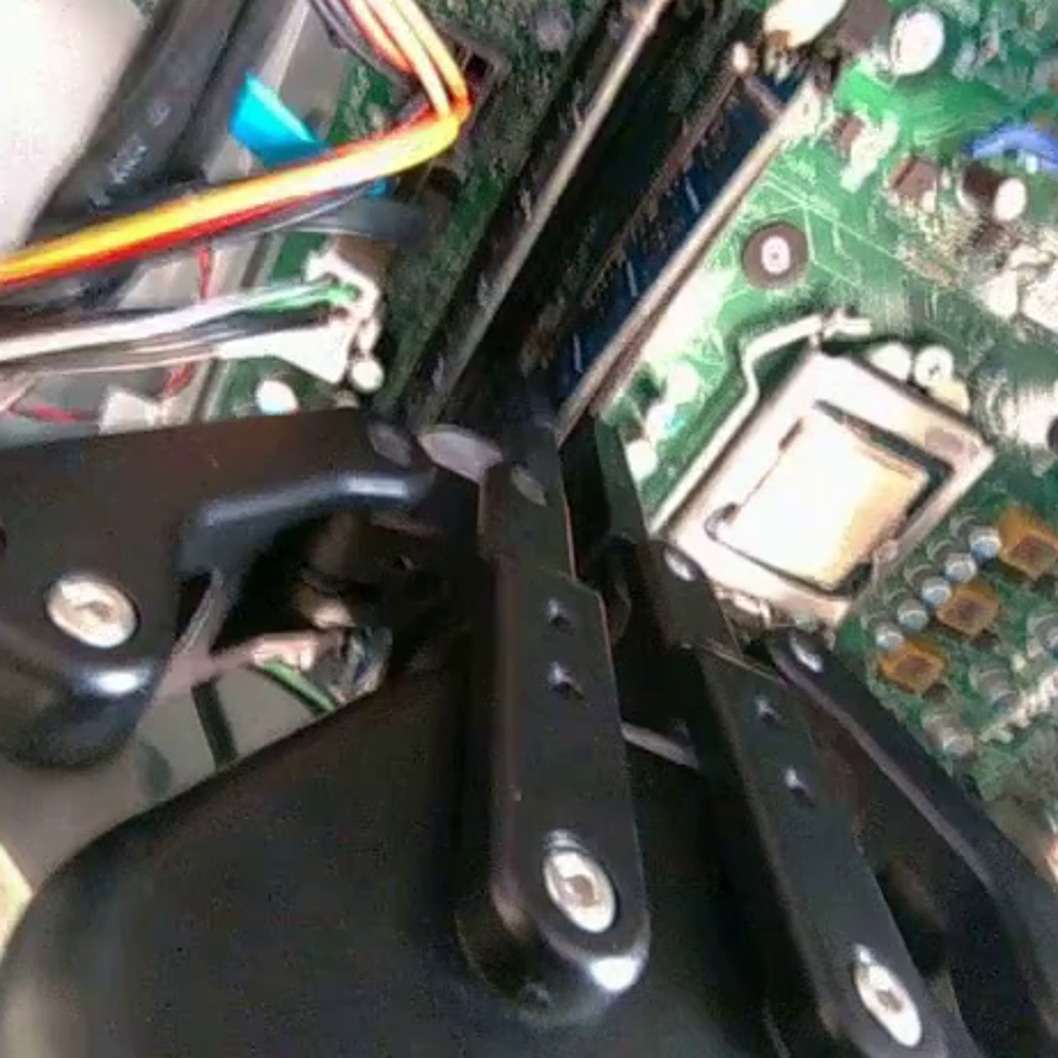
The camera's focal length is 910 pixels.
* **true width of the processor socket at pixel x=848, y=467:** 5 cm
